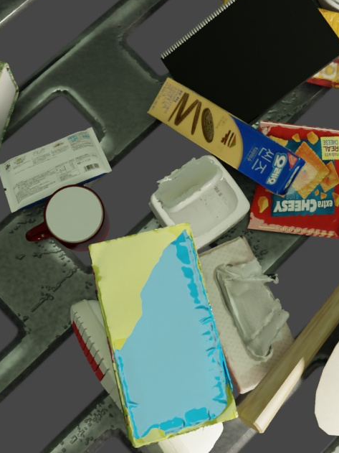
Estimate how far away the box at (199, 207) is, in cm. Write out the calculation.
Endpoints: (162, 225), (230, 175)
Actual size ≈ 10.6 cm
Apparent size = √((230 − 162)² + (225 − 175)²) = 84 px
Focal length ≈ 660 px
Distance from the camera = focal length × actual size ÷ apparent size = 660 × 10.6 ÷ 84 = 83.3 cm
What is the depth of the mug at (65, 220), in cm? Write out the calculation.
Endpoints: (27, 231), (100, 231)
Actual size ≈ 9.2 cm
Apparent size = 100 − 27 = 73 px
Distance from the camera = focal length × actual size ÷ apparent size = 660 × 9.2 ÷ 73 = 83.2 cm
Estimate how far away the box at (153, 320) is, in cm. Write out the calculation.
Endpoints: (139, 232), (185, 432)
Actual size ≈ 22.7 cm
Apparent size = √((185 − 139)² + (432 − 232)²) = 205 px
Distance from the camera = focal length × actual size ÷ apparent size = 660 × 22.7 ÷ 205 = 73.1 cm
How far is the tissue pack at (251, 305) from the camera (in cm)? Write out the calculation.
Endpoints: (213, 247), (259, 383)
Actual size ≈ 18.1 cm
Apparent size = √((259 − 213)² + (383 − 247)²) = 144 px
Distance from the camera = focal length × actual size ÷ apparent size = 660 × 18.1 ÷ 144 = 83.0 cm
